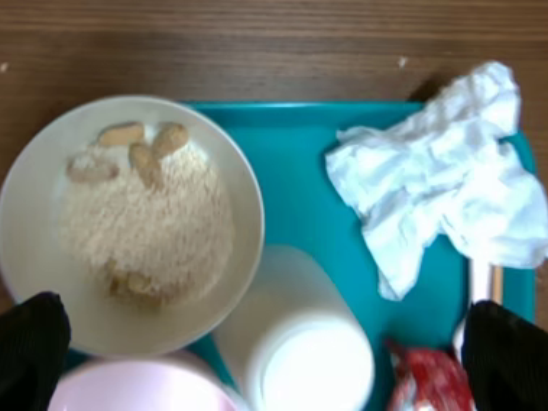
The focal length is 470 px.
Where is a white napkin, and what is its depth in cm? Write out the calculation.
Location: (428, 178)
Edges: (353, 207), (519, 162)
Apparent size = √((519 - 353)² + (207 - 162)²) = 172 px
Real size ≈ 10.3 cm
Distance = focal length × real size / apparent size = 470 × 10.3 / 172 = 28.1 cm
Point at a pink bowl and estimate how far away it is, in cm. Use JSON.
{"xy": [158, 384], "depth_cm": 21.6}
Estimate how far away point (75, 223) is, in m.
0.24
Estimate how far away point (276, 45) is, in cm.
27.5
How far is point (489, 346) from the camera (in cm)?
8.5
